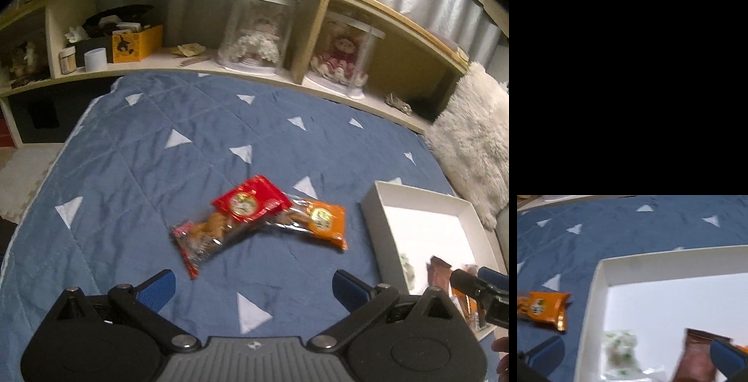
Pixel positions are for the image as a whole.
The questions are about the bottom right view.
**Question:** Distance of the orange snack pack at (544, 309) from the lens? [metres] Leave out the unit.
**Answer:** 0.315

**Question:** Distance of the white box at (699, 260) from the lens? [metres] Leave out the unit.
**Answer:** 0.329

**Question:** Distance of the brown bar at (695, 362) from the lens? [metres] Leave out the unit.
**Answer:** 0.234

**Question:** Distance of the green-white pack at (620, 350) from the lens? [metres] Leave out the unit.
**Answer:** 0.254

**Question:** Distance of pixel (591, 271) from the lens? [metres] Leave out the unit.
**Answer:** 0.386

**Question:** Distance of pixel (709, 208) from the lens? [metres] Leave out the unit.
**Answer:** 0.474

